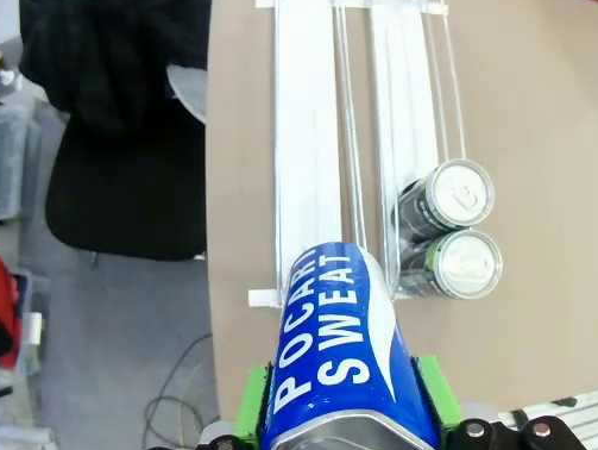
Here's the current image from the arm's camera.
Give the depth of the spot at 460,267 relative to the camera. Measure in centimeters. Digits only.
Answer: 31.7
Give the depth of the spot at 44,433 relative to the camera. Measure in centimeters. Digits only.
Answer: 124.3
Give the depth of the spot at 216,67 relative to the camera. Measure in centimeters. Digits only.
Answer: 49.0
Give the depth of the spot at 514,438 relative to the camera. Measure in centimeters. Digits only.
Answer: 9.4
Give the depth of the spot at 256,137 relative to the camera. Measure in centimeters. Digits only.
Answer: 47.8
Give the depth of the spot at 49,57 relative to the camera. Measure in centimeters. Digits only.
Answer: 76.3
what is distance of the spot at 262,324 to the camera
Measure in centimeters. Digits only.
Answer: 45.6
